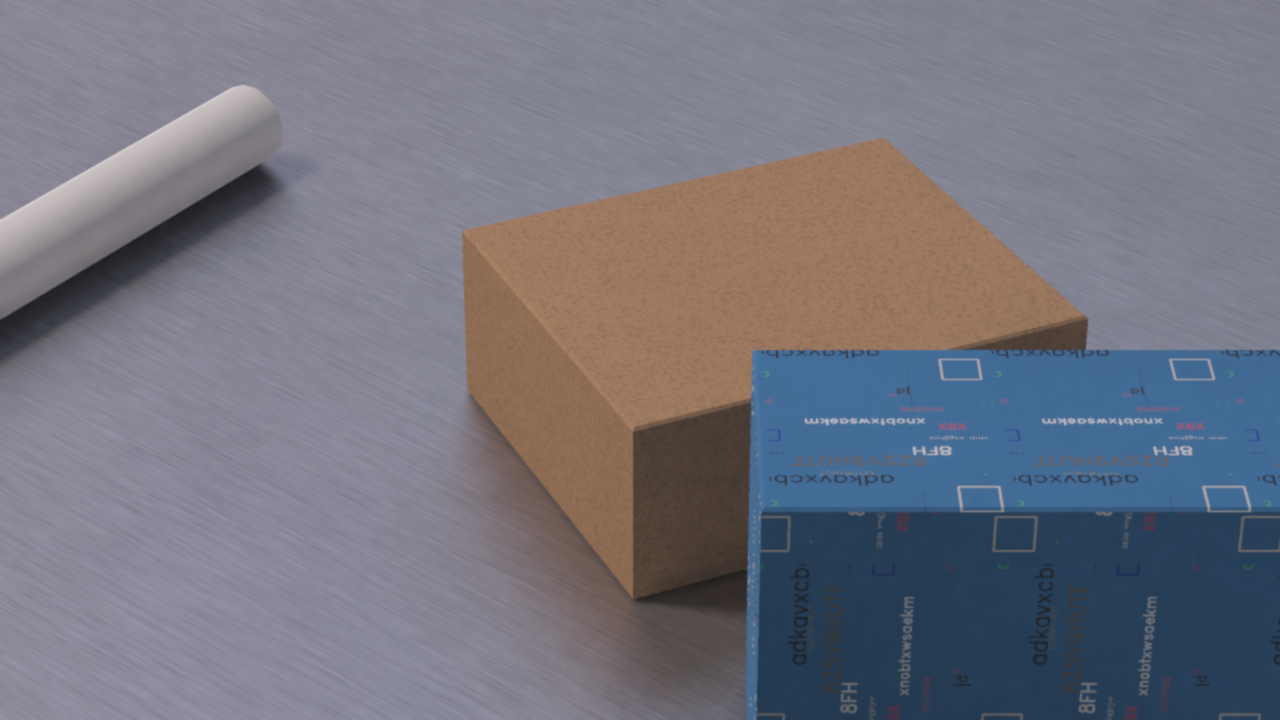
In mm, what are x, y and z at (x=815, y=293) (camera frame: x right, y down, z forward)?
(47, -18, 887)

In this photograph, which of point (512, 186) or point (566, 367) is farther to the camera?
point (512, 186)

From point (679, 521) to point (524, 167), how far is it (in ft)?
0.78

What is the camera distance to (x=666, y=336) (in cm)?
86.8

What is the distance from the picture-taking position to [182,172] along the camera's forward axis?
1.02m

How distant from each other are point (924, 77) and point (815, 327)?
0.26 meters

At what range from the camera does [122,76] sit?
3.655ft

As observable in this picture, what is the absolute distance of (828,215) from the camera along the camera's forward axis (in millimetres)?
924

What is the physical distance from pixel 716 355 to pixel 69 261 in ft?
0.74

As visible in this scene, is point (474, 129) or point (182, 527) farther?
point (474, 129)

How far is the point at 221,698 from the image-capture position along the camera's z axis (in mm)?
822

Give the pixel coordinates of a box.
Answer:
(678, 319)

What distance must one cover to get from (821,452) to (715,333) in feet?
0.44

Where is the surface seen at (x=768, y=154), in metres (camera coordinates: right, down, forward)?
(0.041, -0.066, 1.067)

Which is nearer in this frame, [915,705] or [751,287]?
[915,705]

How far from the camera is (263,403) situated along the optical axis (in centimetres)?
93.9

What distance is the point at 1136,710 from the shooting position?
0.75m

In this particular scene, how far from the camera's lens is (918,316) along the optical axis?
877mm
